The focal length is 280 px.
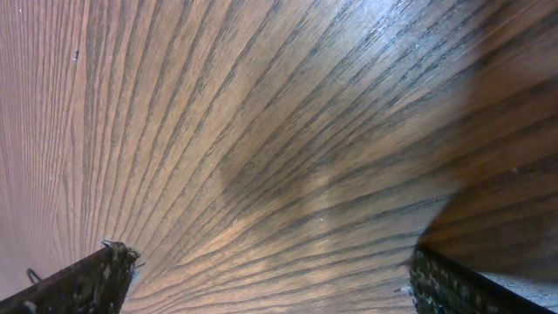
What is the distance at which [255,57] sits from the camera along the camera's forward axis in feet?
0.318

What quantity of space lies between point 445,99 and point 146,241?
0.686ft

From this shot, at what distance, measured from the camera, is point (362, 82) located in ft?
0.270

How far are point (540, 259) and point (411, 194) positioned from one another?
36mm

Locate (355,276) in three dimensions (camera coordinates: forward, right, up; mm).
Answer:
(115, 32, -49)

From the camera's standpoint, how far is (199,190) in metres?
0.146

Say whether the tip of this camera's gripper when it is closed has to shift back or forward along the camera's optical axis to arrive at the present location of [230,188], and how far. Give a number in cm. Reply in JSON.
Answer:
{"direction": "forward", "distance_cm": 3.8}

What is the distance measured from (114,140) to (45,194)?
0.193 meters

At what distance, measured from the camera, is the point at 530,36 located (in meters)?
0.060

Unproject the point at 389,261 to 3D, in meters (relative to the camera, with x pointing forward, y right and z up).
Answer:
(0.103, 0.041, -0.039)

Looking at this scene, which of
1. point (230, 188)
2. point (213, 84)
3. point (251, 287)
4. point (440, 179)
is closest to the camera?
point (440, 179)

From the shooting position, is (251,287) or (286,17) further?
(251,287)

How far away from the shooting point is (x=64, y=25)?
5.85 inches

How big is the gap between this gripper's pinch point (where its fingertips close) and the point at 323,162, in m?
0.037

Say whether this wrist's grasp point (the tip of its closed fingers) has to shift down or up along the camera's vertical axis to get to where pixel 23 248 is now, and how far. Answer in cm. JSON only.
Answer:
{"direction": "down", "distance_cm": 13.1}

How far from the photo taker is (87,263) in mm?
75

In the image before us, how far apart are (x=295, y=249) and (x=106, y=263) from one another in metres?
0.075

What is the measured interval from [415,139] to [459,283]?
39mm

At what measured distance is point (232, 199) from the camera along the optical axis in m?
0.135

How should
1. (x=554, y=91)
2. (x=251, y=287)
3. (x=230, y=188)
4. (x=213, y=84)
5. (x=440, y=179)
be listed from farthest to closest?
1. (x=251, y=287)
2. (x=230, y=188)
3. (x=213, y=84)
4. (x=440, y=179)
5. (x=554, y=91)

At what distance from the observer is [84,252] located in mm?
309

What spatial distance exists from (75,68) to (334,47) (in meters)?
0.154

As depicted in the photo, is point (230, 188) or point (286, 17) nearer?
point (286, 17)

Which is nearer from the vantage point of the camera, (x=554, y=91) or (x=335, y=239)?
(x=554, y=91)

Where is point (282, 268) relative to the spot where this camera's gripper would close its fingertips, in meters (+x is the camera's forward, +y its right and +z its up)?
(0.042, 0.003, -0.020)

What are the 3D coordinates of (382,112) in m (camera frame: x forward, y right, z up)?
(0.083, 0.031, 0.013)

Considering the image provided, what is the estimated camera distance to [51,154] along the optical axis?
0.238 meters
